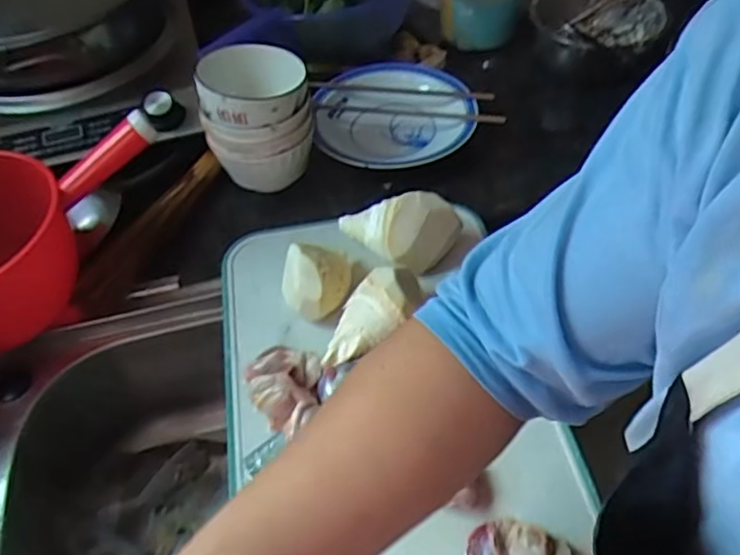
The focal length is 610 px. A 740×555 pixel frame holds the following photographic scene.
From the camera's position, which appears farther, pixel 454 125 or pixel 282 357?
pixel 454 125

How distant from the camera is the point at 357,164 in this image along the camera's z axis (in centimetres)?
68.0

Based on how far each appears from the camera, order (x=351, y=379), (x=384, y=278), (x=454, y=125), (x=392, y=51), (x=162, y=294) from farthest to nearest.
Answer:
(x=392, y=51) > (x=454, y=125) > (x=162, y=294) > (x=384, y=278) > (x=351, y=379)

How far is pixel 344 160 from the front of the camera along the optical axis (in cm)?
67.4

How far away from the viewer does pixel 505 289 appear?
0.973 feet

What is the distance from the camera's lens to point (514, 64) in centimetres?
84.0

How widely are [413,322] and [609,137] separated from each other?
13.0 cm

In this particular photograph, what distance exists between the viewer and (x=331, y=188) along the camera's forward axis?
0.71 m

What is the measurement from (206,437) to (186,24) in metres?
0.51

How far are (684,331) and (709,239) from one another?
1.48 inches

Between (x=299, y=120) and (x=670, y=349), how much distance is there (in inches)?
18.75

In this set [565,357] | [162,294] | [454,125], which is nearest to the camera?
[565,357]

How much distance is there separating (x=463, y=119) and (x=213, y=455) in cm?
48.1

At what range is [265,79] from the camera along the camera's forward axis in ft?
2.19

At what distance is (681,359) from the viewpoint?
0.23 meters

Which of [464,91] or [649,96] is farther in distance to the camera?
[464,91]

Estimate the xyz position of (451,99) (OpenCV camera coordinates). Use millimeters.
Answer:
(99, -217, 743)

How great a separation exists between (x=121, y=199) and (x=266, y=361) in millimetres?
288

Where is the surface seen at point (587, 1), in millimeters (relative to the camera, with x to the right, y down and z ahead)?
(305, -388, 857)

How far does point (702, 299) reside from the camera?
218mm

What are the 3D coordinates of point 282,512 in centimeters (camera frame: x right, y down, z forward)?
(-3.9, 10.3, 26.9)

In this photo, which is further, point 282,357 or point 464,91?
point 464,91

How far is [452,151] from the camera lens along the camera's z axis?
693 millimetres
